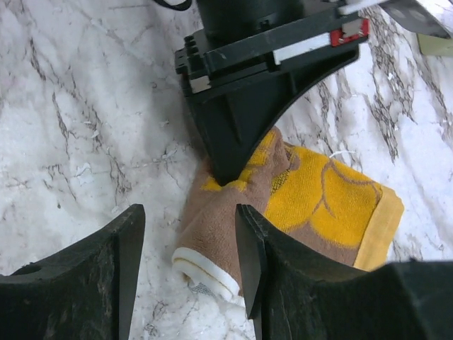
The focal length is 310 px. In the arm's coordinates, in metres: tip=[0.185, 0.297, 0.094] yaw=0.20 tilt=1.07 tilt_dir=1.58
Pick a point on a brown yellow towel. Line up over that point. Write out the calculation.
Brown yellow towel: pixel (221, 227)
Spot straight below the gripper: (159, 214)
Error right in the image ~ 0.030 m
Error up in the image ~ -0.009 m
Image right, in the arm's axes = (cos(yaw), sin(yaw)) = (cos(0.20), sin(0.20)) = (0.980, 0.199)
Image up, in the arm's axes = (-sin(yaw), cos(yaw)) = (-0.199, 0.980)
Move = error right * image right + error up * image up = 0.030 * (0.980, 0.199) + (-0.009) * (-0.199, 0.980) = (0.031, -0.003) m
New position = tip + move = (0.185, 0.297) + (0.031, -0.003) = (0.216, 0.294) m
Length of the move = sqrt(0.031**2 + (-0.003)**2) = 0.031 m
Lined up to begin with (within 0.02 m)? 0.031 >= 0.02, so no
